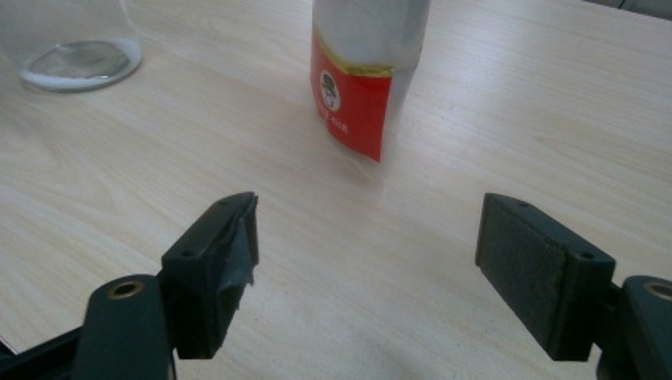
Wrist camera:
From the viewpoint of this photo, the red pouch located at <360, 78> is 164 mm away.
Pixel <444, 279> has a depth from the camera of 158 mm.
The camera sees pixel <257, 155> at a depth of 207 mm.
In terms of distance to the camera, between pixel <355, 91> and pixel <30, 97> the larger belongs to pixel <30, 97>.
In this image, the depth of pixel <324, 339> is roughly 138 mm.
In this photo, of pixel <490, 75> and pixel <427, 328>, the one closer to the camera is pixel <427, 328>.
